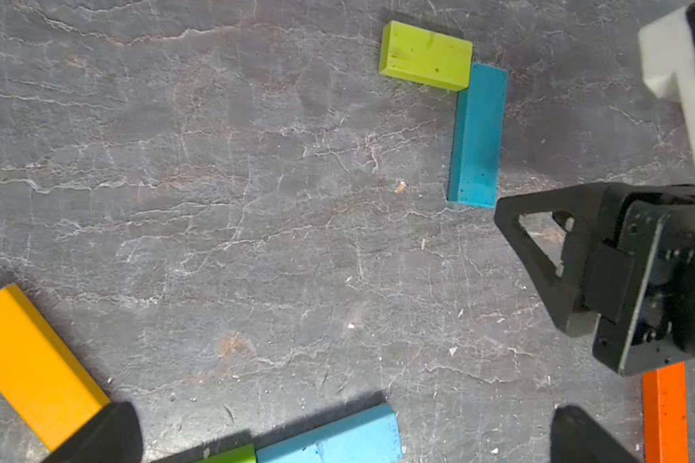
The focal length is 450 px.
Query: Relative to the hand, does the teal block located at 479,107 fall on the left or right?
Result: Right, that's it.
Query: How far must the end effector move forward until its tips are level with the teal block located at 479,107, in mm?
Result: About 226 millimeters, forward only.
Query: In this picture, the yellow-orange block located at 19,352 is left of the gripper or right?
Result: Left.
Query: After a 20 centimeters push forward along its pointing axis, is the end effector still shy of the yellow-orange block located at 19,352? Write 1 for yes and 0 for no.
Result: 0
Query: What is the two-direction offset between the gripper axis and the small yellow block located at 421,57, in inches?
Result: Shift 2.1 inches right and 0.9 inches up.
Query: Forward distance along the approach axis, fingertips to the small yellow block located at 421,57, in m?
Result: Roughly 0.229 meters.
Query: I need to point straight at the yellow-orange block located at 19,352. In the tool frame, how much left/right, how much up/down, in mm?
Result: You'd move 159 millimeters left and 84 millimeters down.
